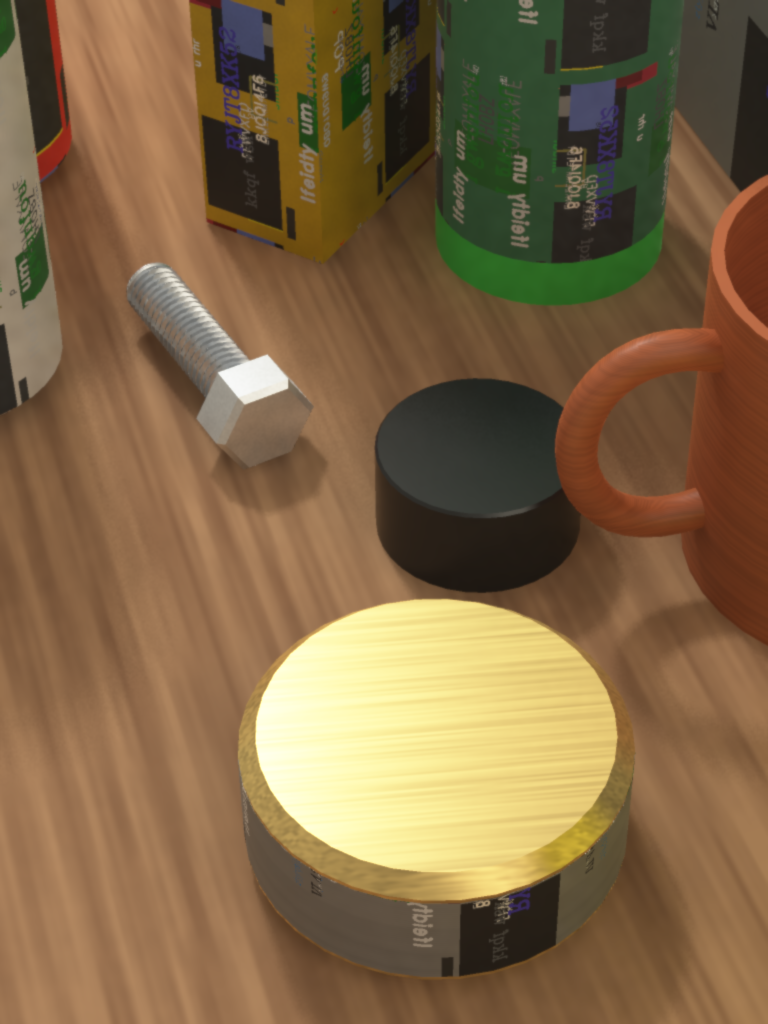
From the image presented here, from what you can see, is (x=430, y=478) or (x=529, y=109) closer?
(x=430, y=478)

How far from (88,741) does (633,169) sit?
8.75 inches

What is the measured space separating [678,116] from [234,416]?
8.39 inches

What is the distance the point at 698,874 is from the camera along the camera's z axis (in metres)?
0.494

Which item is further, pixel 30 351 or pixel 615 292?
pixel 615 292

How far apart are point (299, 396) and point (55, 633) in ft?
0.297

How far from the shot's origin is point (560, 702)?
0.484m

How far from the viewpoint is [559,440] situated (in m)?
0.521

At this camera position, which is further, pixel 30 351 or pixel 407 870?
pixel 30 351

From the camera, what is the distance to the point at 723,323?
1.659ft

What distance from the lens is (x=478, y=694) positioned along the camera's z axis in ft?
1.596

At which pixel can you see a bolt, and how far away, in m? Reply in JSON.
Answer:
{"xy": [221, 371], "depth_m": 0.583}

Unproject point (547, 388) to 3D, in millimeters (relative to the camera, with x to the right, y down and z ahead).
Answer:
(45, -34, 615)

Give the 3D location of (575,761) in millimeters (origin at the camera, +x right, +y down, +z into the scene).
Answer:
(40, 52, 472)

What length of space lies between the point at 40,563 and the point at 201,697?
0.063 m

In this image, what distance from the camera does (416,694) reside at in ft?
1.596

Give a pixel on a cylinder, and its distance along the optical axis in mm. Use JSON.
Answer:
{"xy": [473, 486], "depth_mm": 547}

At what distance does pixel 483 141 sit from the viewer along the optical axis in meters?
0.612

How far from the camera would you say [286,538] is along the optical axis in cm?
57.3
